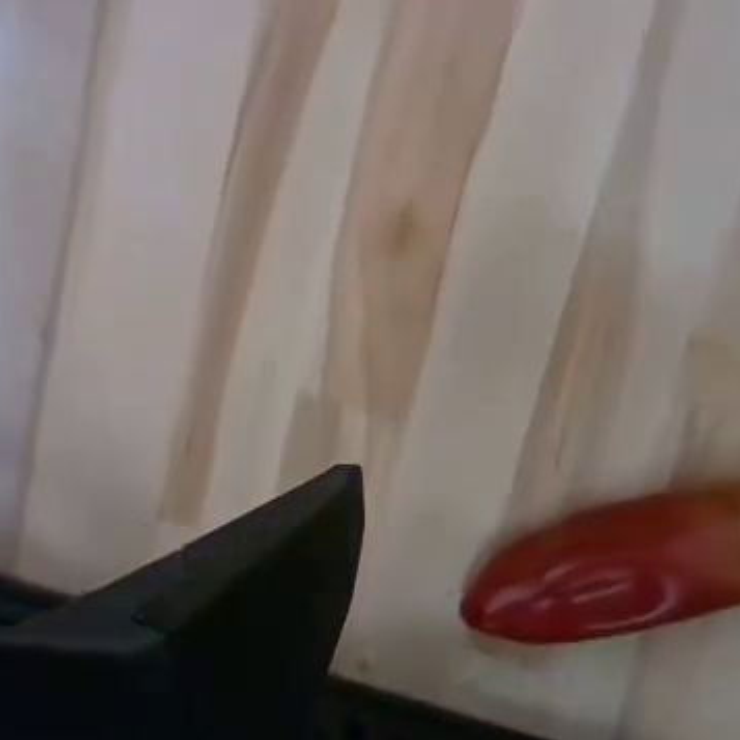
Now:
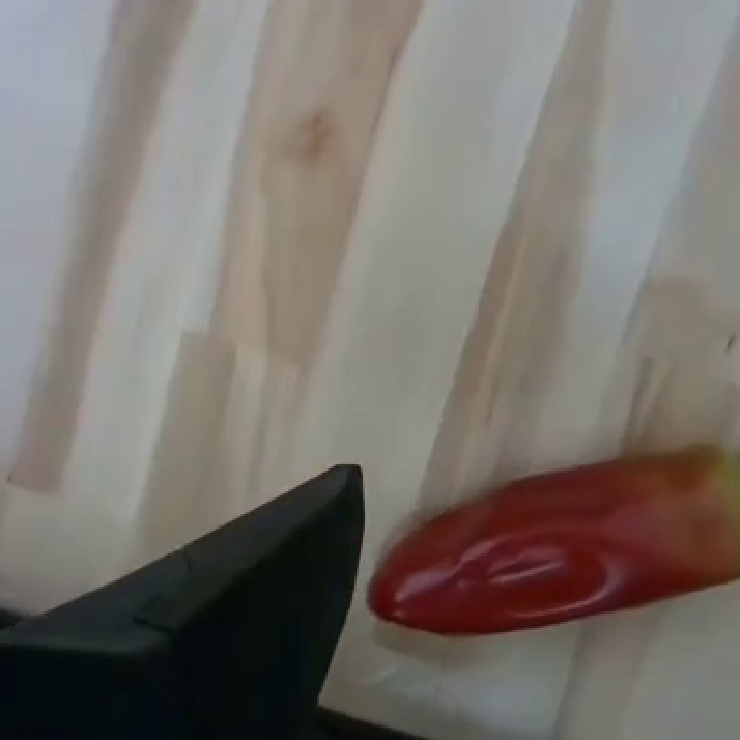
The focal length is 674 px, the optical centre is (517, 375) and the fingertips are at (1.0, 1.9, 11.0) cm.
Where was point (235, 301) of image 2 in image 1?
[339, 370]
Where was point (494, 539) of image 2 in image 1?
[571, 562]
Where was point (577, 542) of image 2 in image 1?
[641, 564]
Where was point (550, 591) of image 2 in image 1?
[620, 607]
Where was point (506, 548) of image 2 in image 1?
[582, 569]
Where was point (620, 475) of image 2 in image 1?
[673, 505]
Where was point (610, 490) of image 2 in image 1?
[666, 518]
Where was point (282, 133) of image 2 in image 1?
[375, 230]
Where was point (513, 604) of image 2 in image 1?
[589, 617]
